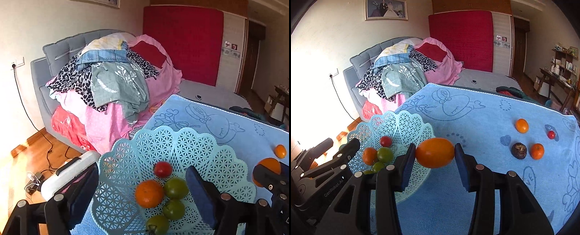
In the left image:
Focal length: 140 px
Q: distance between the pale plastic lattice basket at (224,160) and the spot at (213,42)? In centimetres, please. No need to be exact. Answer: Somewhere around 300 cm.
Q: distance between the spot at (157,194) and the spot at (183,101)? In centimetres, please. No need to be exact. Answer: Somewhere around 38 cm.
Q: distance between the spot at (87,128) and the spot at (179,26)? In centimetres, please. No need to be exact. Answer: Somewhere around 284 cm.
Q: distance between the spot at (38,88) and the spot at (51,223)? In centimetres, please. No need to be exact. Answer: Somewhere around 149 cm.
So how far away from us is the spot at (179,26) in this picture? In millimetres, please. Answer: It's 2526 mm away.
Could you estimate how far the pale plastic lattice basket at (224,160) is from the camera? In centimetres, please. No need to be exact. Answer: The pale plastic lattice basket at (224,160) sits about 20 cm away.
